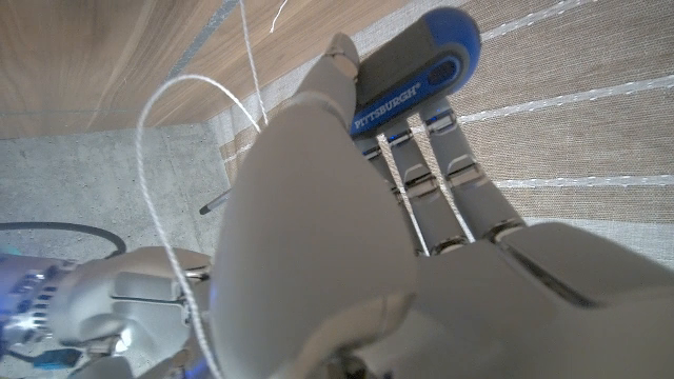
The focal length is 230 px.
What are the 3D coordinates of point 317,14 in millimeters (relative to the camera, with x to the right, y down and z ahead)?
(-32, -272, 370)

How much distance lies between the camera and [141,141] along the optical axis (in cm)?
77.0

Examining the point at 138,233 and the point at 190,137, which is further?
the point at 190,137

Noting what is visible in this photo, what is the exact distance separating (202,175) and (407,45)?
958 mm

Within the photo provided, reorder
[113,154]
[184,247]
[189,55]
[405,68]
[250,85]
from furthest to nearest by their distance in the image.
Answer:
[184,247]
[113,154]
[250,85]
[189,55]
[405,68]

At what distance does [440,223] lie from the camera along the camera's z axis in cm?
10.1

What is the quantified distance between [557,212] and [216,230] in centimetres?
98.7

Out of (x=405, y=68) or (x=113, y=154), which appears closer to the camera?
(x=405, y=68)

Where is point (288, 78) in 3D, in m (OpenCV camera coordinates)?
(-0.128, -0.288, 0.598)

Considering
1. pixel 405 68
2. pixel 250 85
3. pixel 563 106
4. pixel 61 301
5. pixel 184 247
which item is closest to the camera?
pixel 405 68

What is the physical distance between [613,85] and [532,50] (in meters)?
0.10

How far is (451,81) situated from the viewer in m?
0.10

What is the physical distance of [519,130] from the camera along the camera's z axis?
1.164ft

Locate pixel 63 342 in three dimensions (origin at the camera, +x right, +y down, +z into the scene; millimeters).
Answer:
(-194, 92, 165)

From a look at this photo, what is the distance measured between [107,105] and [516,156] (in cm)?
83.3

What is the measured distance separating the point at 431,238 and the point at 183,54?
48.5cm

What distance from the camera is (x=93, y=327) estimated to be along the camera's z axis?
16.9 cm

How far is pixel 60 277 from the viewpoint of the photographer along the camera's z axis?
0.17 metres

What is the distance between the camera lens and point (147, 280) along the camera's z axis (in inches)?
6.68

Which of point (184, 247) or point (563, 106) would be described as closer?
point (563, 106)

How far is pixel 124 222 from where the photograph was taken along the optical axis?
28.85 inches

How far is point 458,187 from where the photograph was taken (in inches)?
4.02

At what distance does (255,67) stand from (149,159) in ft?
1.79
